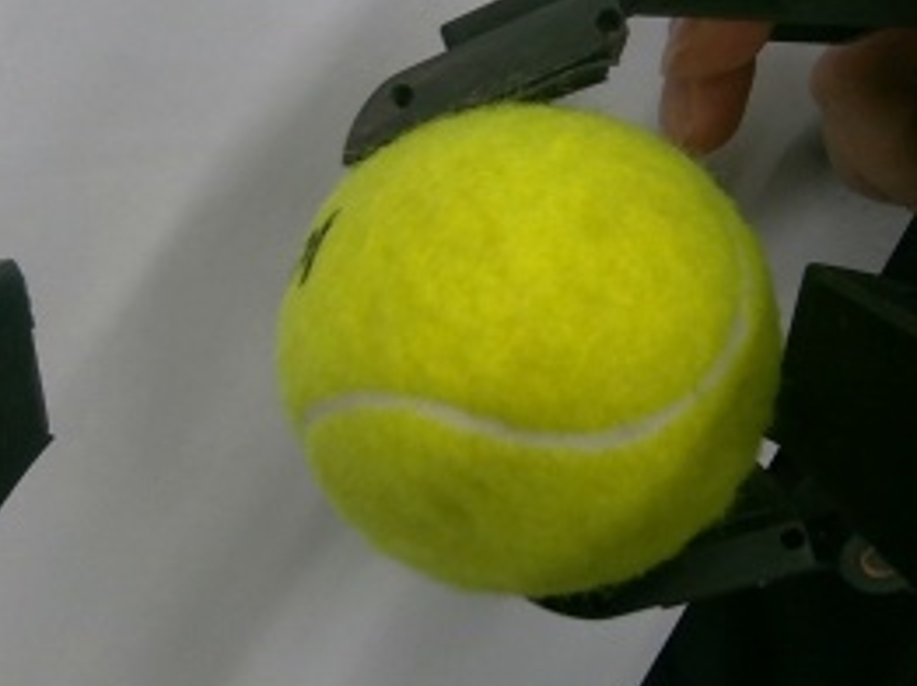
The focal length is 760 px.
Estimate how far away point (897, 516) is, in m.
0.074
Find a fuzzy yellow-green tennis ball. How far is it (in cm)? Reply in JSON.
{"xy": [530, 344], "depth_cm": 7.8}
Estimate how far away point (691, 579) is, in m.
0.106
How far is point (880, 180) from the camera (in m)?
0.149
